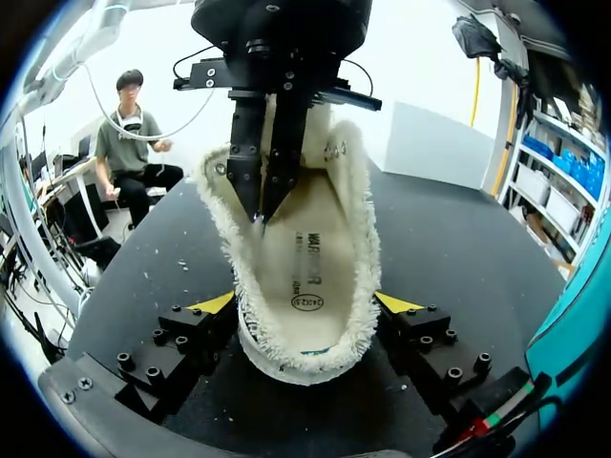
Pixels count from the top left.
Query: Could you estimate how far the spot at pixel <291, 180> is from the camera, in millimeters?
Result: 130 mm.
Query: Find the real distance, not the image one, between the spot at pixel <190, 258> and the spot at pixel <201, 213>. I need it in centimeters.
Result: 7.5 cm.
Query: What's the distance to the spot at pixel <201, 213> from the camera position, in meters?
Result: 0.211 m.
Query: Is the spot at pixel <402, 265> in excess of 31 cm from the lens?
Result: No.
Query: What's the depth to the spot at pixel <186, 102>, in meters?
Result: 1.164 m.
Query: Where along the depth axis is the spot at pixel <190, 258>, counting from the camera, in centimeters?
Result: 15.2 cm.
